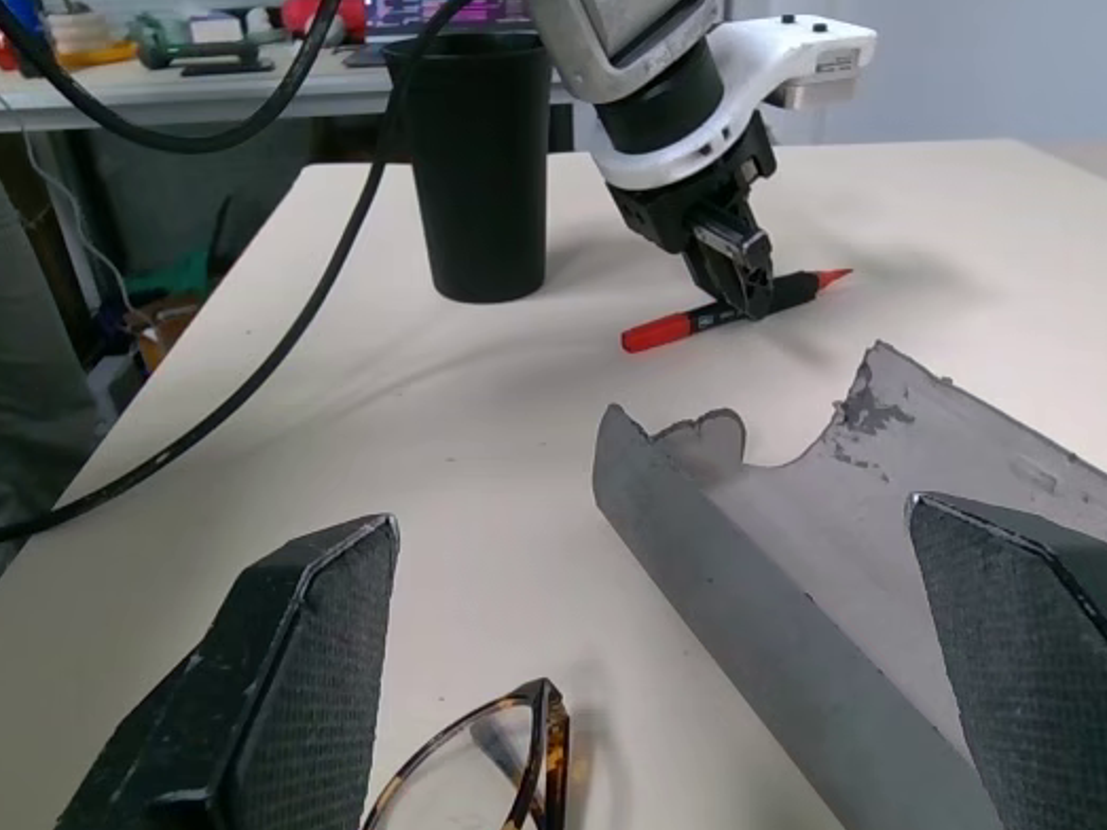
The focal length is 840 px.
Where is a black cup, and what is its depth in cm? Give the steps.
Location: (468, 159)
Edges: (411, 165), (545, 165)
Size in the image = 545 - 411 = 134 px
Real size ≈ 6.3 cm
Distance from the camera = focal length × real size / size in the image = 840 × 6.3 / 134 = 39.5 cm
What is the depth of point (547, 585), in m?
0.244
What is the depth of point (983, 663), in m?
0.085
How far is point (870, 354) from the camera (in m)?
0.276
